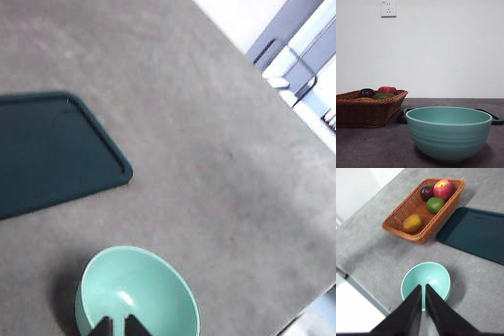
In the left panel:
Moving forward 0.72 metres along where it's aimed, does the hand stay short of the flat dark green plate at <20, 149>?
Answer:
Nope.
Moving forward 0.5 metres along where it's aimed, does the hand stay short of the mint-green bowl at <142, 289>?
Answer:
Nope.
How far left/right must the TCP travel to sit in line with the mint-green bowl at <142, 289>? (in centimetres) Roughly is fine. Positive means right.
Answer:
+2
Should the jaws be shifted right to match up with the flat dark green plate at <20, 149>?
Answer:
Nope.
